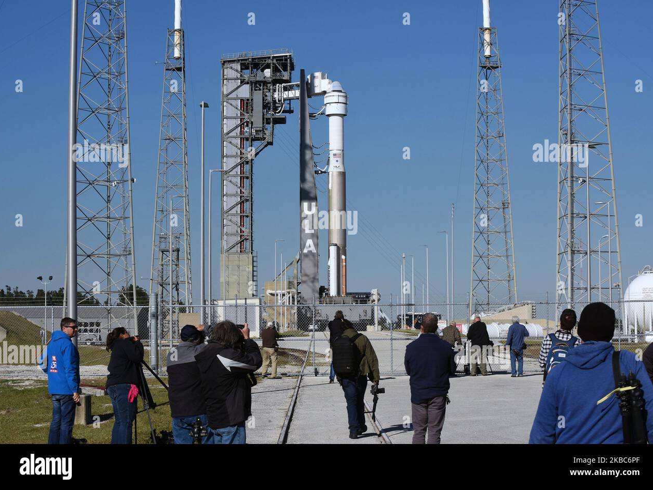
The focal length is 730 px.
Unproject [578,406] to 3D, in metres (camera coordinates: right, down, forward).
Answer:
(1.56, 0.99, 4.49)

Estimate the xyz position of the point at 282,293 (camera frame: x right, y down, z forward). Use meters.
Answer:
(-3.82, 4.23, 63.67)

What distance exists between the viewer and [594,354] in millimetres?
4485

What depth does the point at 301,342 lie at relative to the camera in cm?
4794

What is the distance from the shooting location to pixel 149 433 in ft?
41.1

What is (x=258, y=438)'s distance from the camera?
40.1 feet

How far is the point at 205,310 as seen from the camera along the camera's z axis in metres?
42.4

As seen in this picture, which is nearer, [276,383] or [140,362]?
[140,362]

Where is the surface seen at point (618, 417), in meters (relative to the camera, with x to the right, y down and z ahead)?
(1.77, 1.05, 4.40)

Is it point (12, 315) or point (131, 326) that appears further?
point (12, 315)

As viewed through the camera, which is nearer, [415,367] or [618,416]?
[618,416]

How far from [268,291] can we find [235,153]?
40.5 feet

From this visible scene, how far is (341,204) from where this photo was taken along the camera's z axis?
55.3m

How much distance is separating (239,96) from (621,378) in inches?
2420

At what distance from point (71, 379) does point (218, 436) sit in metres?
3.18

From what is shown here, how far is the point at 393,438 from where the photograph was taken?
1201 centimetres

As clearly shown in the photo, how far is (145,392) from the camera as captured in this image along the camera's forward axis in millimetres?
10128

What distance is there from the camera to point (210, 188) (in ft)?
122

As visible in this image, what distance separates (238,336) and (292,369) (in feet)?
66.7

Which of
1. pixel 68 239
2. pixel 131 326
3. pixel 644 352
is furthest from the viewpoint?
pixel 131 326

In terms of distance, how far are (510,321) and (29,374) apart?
40181 mm

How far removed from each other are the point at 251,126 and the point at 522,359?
143 ft

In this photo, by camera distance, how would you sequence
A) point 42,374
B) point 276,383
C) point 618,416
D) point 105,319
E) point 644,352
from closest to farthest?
point 618,416, point 644,352, point 276,383, point 42,374, point 105,319
